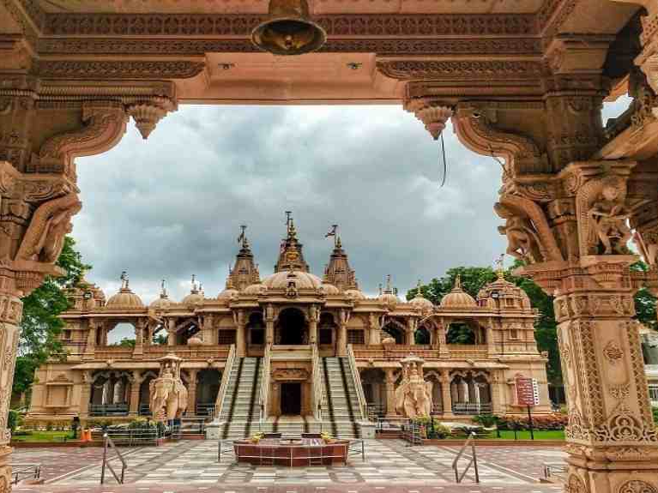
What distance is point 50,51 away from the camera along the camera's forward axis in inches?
241

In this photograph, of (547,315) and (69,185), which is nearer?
(69,185)

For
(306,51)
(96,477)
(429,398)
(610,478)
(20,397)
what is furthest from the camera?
(20,397)

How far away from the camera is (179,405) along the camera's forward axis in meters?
21.4

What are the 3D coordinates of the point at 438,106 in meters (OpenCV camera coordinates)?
(1.23, -1.58, 6.32)

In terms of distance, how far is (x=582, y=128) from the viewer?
6370mm

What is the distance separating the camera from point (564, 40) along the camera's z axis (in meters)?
6.13

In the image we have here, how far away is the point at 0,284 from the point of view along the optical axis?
17.9 ft

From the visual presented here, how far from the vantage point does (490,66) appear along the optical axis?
6.50m

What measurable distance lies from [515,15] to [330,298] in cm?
2626

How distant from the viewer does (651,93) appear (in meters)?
5.23

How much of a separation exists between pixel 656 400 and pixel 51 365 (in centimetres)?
4127

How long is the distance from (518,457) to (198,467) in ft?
30.6

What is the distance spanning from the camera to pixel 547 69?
6.53 meters

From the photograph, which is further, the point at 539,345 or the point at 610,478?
the point at 539,345

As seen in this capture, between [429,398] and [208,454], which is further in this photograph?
[429,398]

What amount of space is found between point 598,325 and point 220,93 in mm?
5134

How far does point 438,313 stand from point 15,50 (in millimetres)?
31630

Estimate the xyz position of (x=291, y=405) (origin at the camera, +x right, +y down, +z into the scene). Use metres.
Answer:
(-1.97, 8.19, 28.04)

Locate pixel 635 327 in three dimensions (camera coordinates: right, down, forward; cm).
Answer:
(309, 83, 582)

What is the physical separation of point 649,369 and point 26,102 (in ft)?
155

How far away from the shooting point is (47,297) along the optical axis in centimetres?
1625

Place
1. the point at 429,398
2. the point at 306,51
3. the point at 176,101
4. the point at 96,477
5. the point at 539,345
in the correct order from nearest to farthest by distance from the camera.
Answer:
the point at 306,51
the point at 176,101
the point at 96,477
the point at 429,398
the point at 539,345
